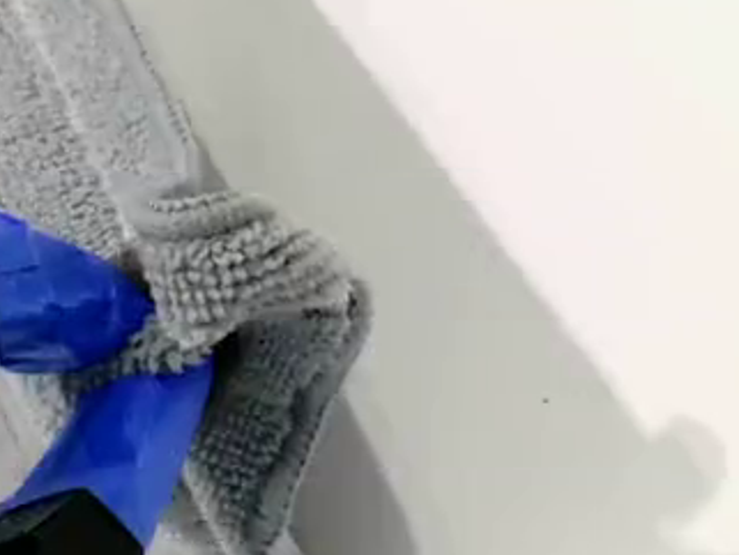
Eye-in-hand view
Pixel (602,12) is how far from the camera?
6.6 inches.

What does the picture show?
Blue gripper fingers pinch a gray, textured cloth over a plain white surface with shadows across it.

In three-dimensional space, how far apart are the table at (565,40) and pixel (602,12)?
0.3 inches.

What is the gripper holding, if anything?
It is holding a gray terry-like cloth.

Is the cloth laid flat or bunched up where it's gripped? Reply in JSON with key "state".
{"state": "bunched up"}

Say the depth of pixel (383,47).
7.5 inches.

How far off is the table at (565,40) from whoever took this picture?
6.7 inches.

